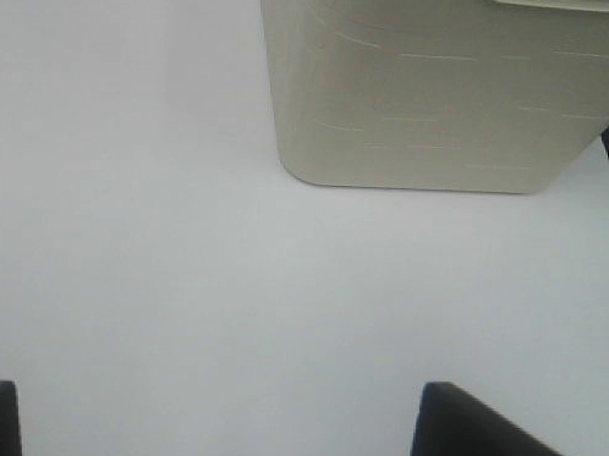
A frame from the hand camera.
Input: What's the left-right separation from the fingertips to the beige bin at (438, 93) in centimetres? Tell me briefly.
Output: Approximately 13.7 centimeters to the right.
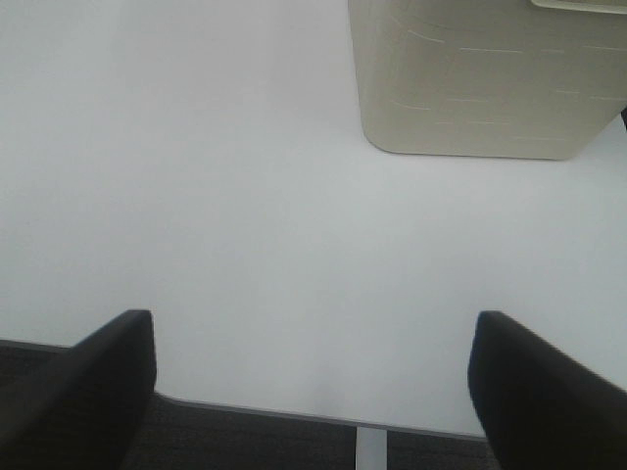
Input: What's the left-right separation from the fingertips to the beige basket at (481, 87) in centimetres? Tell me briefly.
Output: Approximately 13.3 centimeters to the right.
